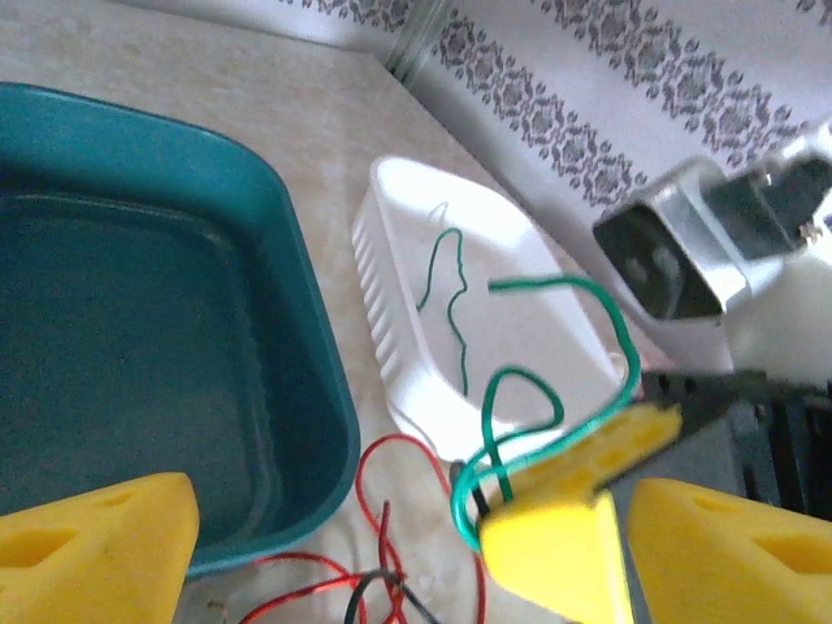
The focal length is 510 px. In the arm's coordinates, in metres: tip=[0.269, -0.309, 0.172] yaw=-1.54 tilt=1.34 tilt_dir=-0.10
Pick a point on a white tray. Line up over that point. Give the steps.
White tray: pixel (541, 332)
Where the gripper would land: below the image
Error right in the image: about 0.185 m
Error up in the image: about 0.252 m
Image right, in the arm's axes = (cos(yaw), sin(yaw)) = (cos(-1.54), sin(-1.54)) = (0.031, -1.000)
Image up, in the arm's axes = (-sin(yaw), cos(yaw)) = (1.000, 0.031)
Move = error right * image right + error up * image up = 0.185 * (0.031, -1.000) + 0.252 * (1.000, 0.031) = (0.258, -0.177) m
Target = tip + move = (0.269, -0.309) + (0.258, -0.177) = (0.527, -0.486) m
Length of the move = sqrt(0.258^2 + (-0.177)^2) = 0.313 m
Lined up before the move (within 0.02 m)? 0.313 >= 0.02, so no
